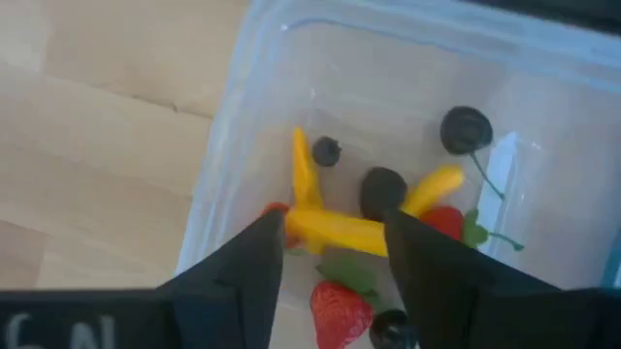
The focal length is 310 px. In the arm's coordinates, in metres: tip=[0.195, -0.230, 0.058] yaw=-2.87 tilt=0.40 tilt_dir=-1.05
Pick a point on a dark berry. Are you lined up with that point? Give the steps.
Dark berry: pixel (382, 185)
Going straight down, the gripper lands at: (340, 211)
Offset right in the picture ≈ 0.021 m
Offset up in the picture ≈ 0.013 m
Picture right, in the arm's axes = (cos(yaw), sin(yaw)) = (cos(-2.87), sin(-2.87)) = (-0.963, -0.268)
Picture up, in the arm's axes = (-sin(yaw), cos(yaw)) = (0.268, -0.963)
Move = offset right × picture right + offset up × picture up = 0.021 × (-0.963, -0.268) + 0.013 × (0.268, -0.963) = (-0.017, -0.018) m
Goal = tip + move = (0.195, -0.230) + (-0.017, -0.018) = (0.178, -0.248) m
Length of the move = √((-0.017)² + (-0.018)²) = 0.025 m
Lined up (within 0.02 m)? 0.025 ≥ 0.02, so no
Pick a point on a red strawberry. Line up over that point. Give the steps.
Red strawberry: pixel (342, 311)
Going straight down, the gripper lands at: (340, 211)
Offset right in the picture ≈ 0.001 m
Offset up in the picture ≈ -0.050 m
Picture right, in the arm's axes = (cos(yaw), sin(yaw)) = (cos(-2.87), sin(-2.87)) = (-0.963, -0.268)
Picture up, in the arm's axes = (-sin(yaw), cos(yaw)) = (0.268, -0.963)
Move = offset right × picture right + offset up × picture up = 0.001 × (-0.963, -0.268) + (-0.050) × (0.268, -0.963) = (-0.014, 0.048) m
Goal = tip + move = (0.195, -0.230) + (-0.014, 0.048) = (0.181, -0.182) m
Length of the move = √((-0.014)² + 0.048²) = 0.050 m
Lined up before moving (within 0.02 m)? 0.050 ≥ 0.02, so no
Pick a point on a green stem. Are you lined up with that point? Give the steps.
Green stem: pixel (501, 195)
Going straight down, the gripper lands at: (340, 211)
Offset right in the picture ≈ 0.087 m
Offset up in the picture ≈ 0.008 m
Picture right, in the arm's axes = (cos(yaw), sin(yaw)) = (cos(-2.87), sin(-2.87)) = (-0.963, -0.268)
Picture up, in the arm's axes = (-sin(yaw), cos(yaw)) = (0.268, -0.963)
Move = offset right × picture right + offset up × picture up = 0.087 × (-0.963, -0.268) + 0.008 × (0.268, -0.963) = (-0.082, -0.031) m
Goal = tip + move = (0.195, -0.230) + (-0.082, -0.031) = (0.113, -0.261) m
Length of the move = √((-0.082)² + (-0.031)²) = 0.088 m
Lined up (within 0.02 m)? 0.088 ≥ 0.02, so no
